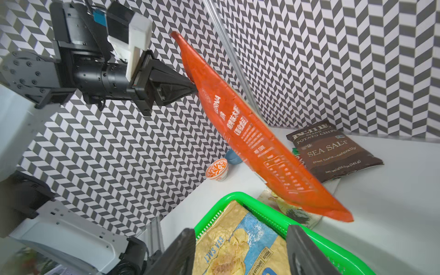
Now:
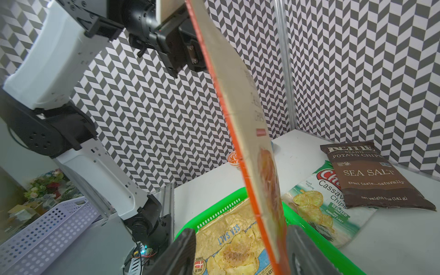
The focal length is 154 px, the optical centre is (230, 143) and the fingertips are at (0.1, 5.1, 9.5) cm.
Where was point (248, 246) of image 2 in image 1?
[234, 254]
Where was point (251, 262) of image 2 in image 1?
[238, 268]
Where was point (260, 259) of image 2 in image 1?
[245, 262]
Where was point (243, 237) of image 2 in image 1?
[228, 246]
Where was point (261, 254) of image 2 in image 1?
[246, 257]
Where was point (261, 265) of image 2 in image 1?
[247, 267]
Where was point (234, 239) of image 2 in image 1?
[219, 252]
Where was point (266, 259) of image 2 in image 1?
[251, 260]
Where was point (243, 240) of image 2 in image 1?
[228, 250]
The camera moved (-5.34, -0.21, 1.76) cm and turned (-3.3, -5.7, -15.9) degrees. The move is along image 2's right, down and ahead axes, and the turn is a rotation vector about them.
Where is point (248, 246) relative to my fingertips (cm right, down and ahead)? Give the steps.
Match in image 1: (234, 254)
Lens distortion: small
Corrected for the turn = (234, 254) rotated by (3.3, 5.7, 15.9) degrees = (221, 240)
Shift in x = 221 - 248 = -27 px
Pixels from centre = 221 - 230 = -9 px
Depth = (focal length × move right - pixels from centre × move ahead) / shift = (154 × (-5.34) - (-9) × 1.76) / (-27) = (-822.36 - (-15.84)) / (-27) = -806.52 / (-27) = 29.9 cm
Right of the camera ≈ 3.4 cm
Down from the camera ≈ 18.7 cm
From the fingertips = (right, down, depth) - fingertips = (3.4, 18.7, 29.9) - (0.1, 5.1, 9.5) = (3.3, 13.6, 20.4) cm
Between the fingers? no
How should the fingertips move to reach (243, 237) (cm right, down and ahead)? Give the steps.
Match in image 1: (228, 246)
Lens distortion: small, but non-square pixels can throw off triangulation
Estimated depth ≈ 32.3 cm
Right of the camera ≈ 2.6 cm
Down from the camera ≈ 18.3 cm
From the fingertips = (right, down, depth) - fingertips = (2.6, 18.3, 32.3) - (0.1, 5.1, 9.5) = (2.5, 13.2, 22.8) cm
Between the fingers? no
